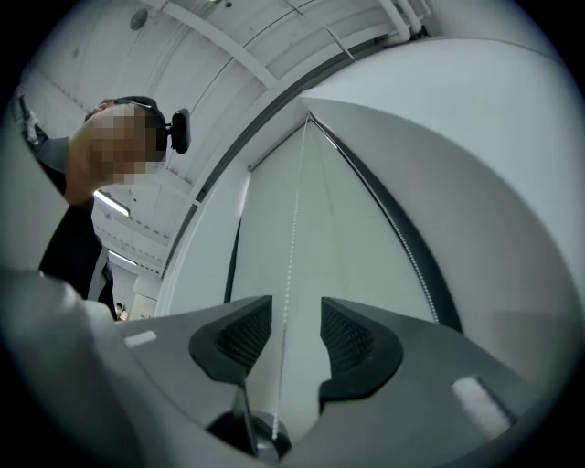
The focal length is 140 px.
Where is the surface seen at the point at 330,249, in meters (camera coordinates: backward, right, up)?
(-0.380, 0.093, -0.050)

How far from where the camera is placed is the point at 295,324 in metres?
0.34

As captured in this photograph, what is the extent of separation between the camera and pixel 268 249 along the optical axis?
559 mm

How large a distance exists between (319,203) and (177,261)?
1517 mm

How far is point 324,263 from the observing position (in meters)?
0.37

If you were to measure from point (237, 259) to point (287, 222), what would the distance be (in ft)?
1.23

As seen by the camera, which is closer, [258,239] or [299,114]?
[258,239]

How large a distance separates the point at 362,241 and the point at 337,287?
0.13 meters

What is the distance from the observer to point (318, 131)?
2.471 ft

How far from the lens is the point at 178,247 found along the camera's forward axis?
2.34m

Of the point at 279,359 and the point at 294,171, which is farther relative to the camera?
the point at 294,171

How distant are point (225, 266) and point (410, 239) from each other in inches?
30.16

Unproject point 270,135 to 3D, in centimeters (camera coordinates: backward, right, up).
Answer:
(-103.8, -23.1, 81.9)

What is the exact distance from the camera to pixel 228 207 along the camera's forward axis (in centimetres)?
85.6

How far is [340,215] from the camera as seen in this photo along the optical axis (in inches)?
15.98

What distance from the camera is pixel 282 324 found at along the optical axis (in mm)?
368

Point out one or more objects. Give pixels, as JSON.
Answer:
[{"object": "chain", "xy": [292, 246]}]
